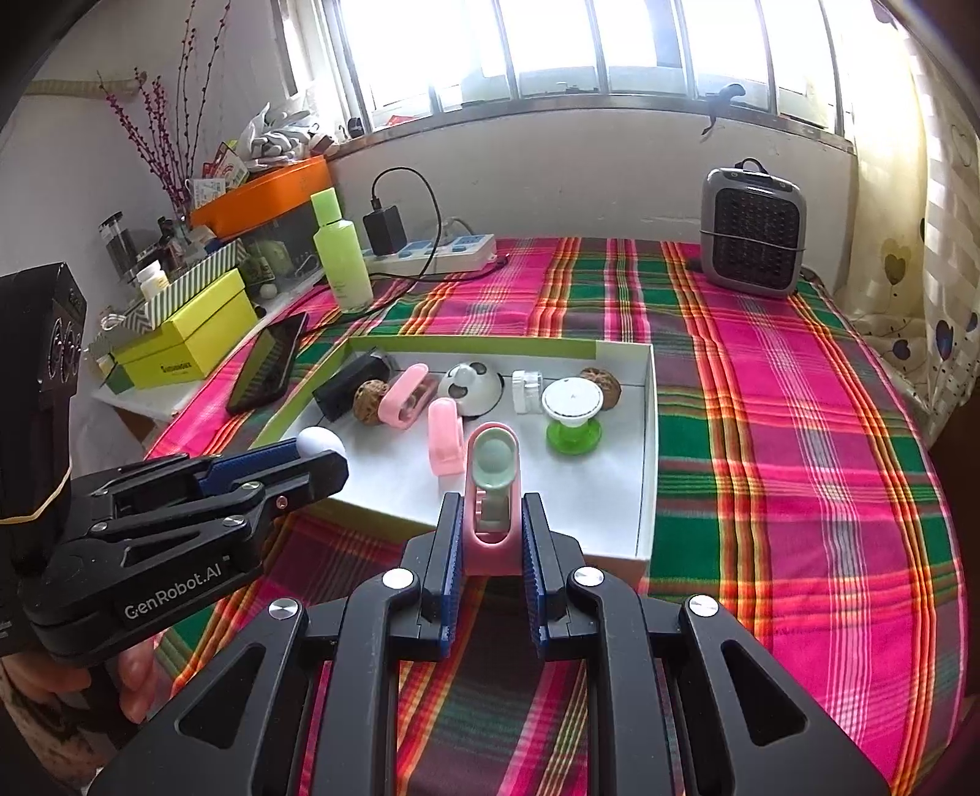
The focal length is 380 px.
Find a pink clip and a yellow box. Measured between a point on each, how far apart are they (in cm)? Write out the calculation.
Pink clip: pixel (413, 390), depth ≈ 25.1 cm
Yellow box: pixel (195, 338), depth ≈ 38.1 cm
Offset across the image ≈ 34.4 cm
Depth offset = 38.1 - 25.1 = 13.0 cm
Distance = √(offset across the image² + depth offset²) = √(34.4² + 13.0²) = 36.8 cm
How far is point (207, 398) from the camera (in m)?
0.362
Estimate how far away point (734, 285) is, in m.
0.322
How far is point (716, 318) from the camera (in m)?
0.296
